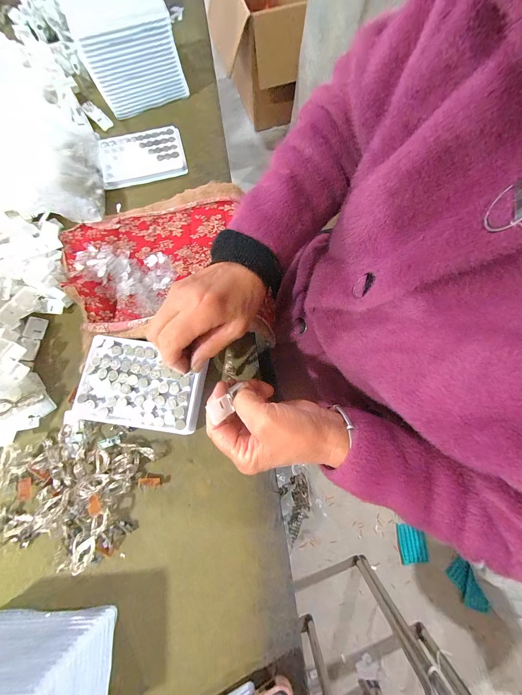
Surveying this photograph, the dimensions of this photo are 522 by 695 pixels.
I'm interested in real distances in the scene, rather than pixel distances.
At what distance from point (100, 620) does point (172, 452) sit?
0.165 metres

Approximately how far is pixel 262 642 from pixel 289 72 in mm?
1932

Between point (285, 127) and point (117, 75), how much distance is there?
1462 mm

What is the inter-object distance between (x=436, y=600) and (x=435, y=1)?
4.919 ft

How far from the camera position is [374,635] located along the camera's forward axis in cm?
85.1

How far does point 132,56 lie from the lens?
1.148 ft

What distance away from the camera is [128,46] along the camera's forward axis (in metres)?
0.338

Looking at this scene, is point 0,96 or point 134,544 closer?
point 134,544

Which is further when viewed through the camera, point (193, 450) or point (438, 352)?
point (193, 450)

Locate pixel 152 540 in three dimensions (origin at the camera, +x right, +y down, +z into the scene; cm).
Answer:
(-12.2, 21.6, 27.5)

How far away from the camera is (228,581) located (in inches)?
10.31

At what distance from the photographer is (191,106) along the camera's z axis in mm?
419

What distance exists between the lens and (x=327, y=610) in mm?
859

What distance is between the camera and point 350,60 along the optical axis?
23.5 centimetres

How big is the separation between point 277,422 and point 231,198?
33.1 cm

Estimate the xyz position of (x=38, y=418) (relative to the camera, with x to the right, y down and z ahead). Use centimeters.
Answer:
(-26.8, 8.5, 29.6)

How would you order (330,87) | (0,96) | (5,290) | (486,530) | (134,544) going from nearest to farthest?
(486,530) → (330,87) → (134,544) → (5,290) → (0,96)

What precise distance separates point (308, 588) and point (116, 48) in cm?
141.7

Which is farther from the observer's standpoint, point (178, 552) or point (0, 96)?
point (0, 96)

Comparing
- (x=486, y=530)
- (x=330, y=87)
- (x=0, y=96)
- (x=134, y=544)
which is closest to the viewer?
(x=486, y=530)

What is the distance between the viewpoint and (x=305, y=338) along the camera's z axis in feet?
1.252

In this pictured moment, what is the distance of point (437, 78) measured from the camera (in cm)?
16.8

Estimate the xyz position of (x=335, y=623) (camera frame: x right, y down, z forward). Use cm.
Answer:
(25.7, 95.8, 85.0)
